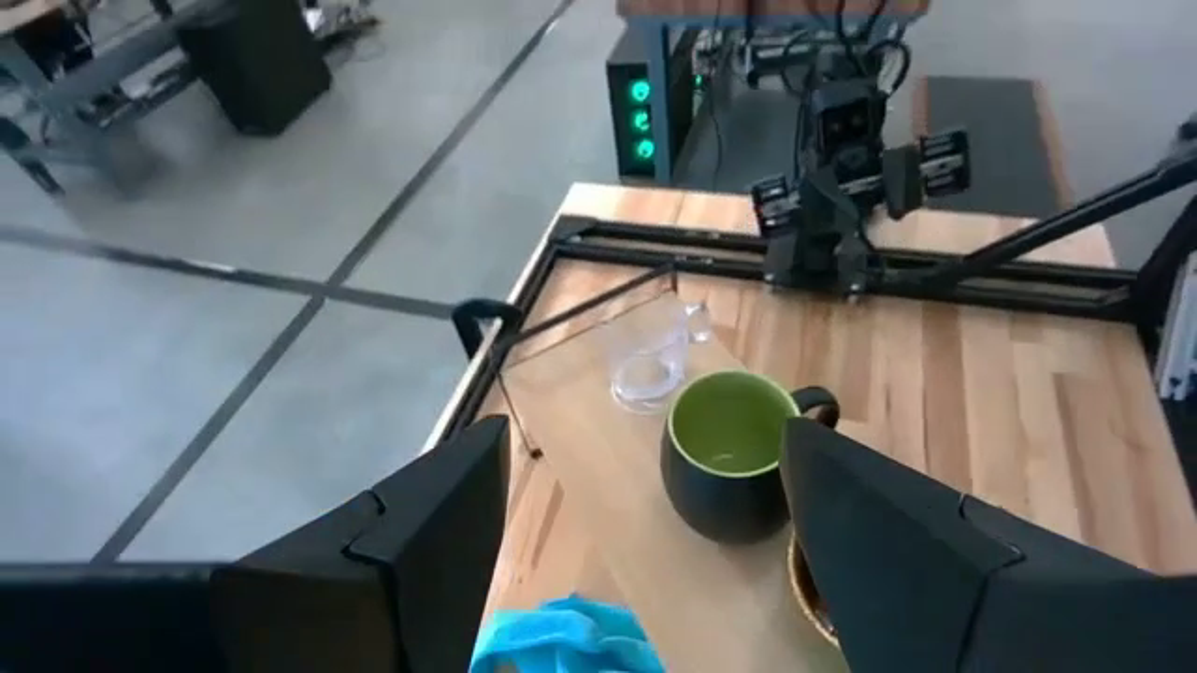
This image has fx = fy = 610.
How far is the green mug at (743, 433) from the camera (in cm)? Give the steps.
Real size: about 11.2 cm
Opposite edges: (696, 527), (770, 382)
Apparent size = sqrt((770 - 696)^2 + (527 - 382)^2) = 163 px
Distance = focal length * real size / apparent size = 610 * 11.2 / 163 = 41.9 cm
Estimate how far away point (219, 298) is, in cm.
238.6
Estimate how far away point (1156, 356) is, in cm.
66.6
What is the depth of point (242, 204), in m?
2.846
